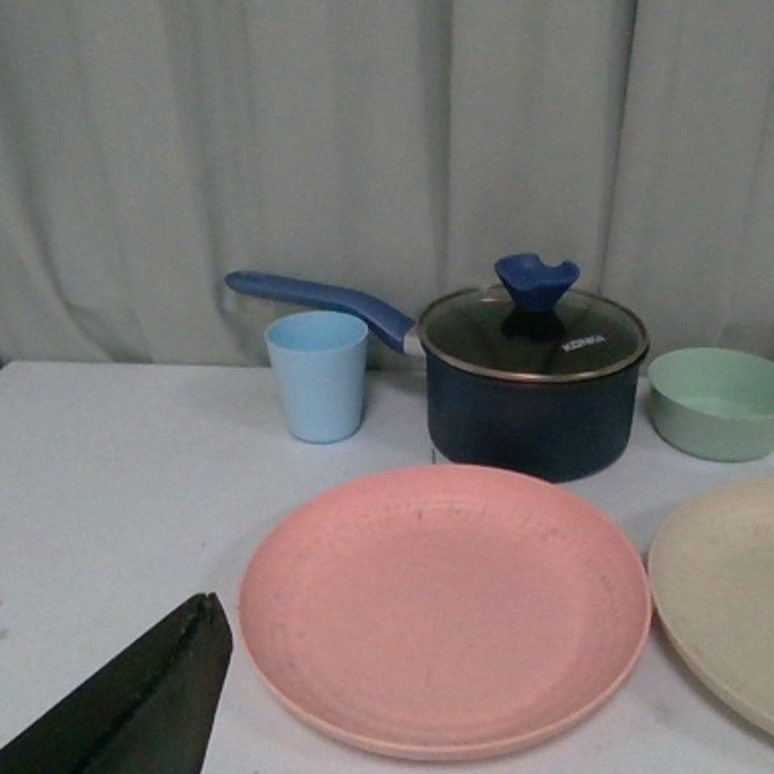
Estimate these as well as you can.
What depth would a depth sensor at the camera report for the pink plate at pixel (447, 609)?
18.3 inches
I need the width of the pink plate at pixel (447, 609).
8.6 inches
